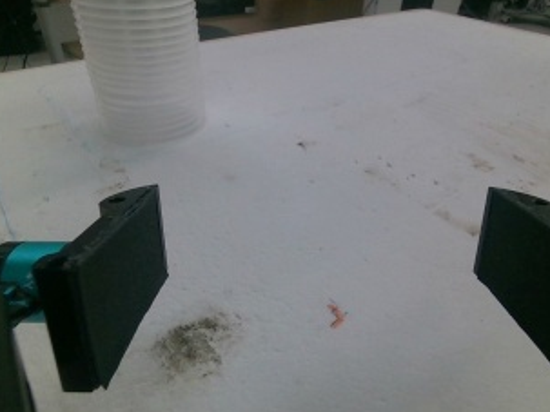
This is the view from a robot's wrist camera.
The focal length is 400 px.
Depth to the small red fleck at (336, 314), please. In centimeters, please. Reply in plain English.

Maybe 15.5 centimeters.

How far does the camera sit from the surface at (17, 82)? In centimeters, please. Reply in plain English.

The depth is 33.3 centimeters.

Which of these two is further from the camera: the surface at (271, 15), the surface at (242, 291)? Reply in plain English.

The surface at (271, 15) is deeper.

How far does the camera sit from the surface at (402, 178)? In centimeters, please. Reply in plain English.

23.5 centimeters, roughly.

Estimate the distance from the camera to the surface at (204, 358). In centimeters, please. Reply in plain English.

Depth: 13.9 centimeters.

please estimate depth for the surface at (322, 354)
In centimeters, please. Reply in plain English.

It's 14.1 centimeters away.

The small red fleck at (336, 314) from the surface at (17, 82), distance? In centimeters, please. Reply in plain English.

My estimate is 33.3 centimeters.

How much distance separates the camera from the surface at (376, 402)? In centimeters, please. Reply in plain English.

About 12.8 centimeters from the camera.

